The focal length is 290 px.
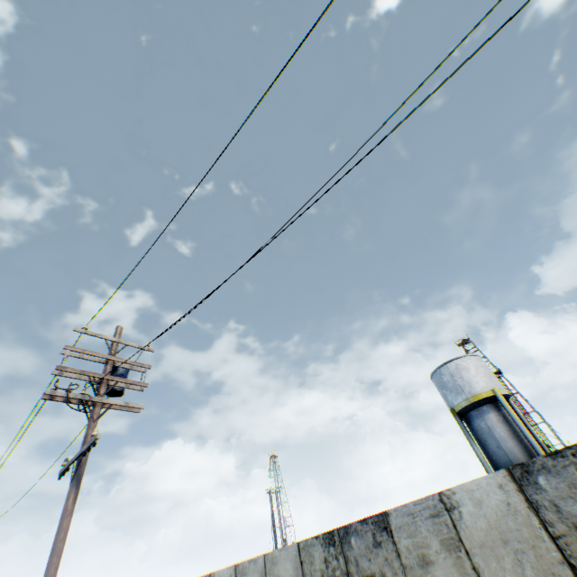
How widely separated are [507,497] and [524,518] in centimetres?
29

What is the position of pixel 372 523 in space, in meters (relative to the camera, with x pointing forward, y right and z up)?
(5.76, 1.68, -4.69)

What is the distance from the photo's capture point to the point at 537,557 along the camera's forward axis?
13.4 feet

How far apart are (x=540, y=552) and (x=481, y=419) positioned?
62.2 feet

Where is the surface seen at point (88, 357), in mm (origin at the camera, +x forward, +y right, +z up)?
(8336, -5770, -1993)

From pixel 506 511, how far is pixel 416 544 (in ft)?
5.50

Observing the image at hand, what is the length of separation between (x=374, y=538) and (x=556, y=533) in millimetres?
2987

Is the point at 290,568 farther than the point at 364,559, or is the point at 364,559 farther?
the point at 290,568

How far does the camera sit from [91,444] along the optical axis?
6.33 meters

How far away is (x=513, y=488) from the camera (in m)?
4.54

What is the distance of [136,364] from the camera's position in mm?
8922

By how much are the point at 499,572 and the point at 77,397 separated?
9.12 m

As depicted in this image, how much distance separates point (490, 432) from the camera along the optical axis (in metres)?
19.0

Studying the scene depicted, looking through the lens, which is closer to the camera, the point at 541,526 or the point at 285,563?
the point at 541,526

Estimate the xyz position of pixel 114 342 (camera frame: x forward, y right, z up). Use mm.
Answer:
(8961, -5391, -1666)

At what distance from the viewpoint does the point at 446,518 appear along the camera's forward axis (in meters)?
4.97

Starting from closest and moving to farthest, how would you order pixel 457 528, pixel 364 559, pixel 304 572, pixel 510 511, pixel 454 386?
1. pixel 510 511
2. pixel 457 528
3. pixel 364 559
4. pixel 304 572
5. pixel 454 386

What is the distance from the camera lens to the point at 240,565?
24.9 feet

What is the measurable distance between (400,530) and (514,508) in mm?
2011

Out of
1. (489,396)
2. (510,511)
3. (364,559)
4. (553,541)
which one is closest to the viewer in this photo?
(553,541)

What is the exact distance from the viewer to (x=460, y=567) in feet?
15.1

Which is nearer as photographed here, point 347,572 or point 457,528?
point 457,528

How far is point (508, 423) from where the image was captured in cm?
1888
